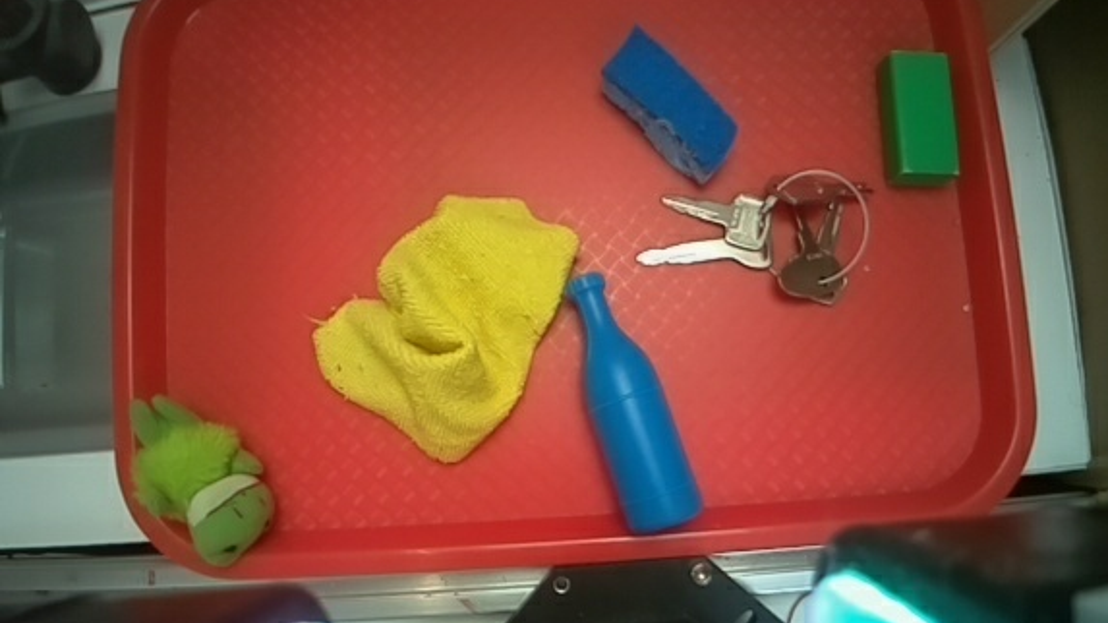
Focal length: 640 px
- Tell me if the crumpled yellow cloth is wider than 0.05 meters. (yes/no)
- yes
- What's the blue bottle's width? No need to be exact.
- Close to 0.03 meters.
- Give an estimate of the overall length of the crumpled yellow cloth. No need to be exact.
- around 0.11 meters
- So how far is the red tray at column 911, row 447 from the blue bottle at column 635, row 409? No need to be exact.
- That's roughly 0.13 meters.
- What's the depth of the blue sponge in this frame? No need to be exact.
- That's 0.27 meters.
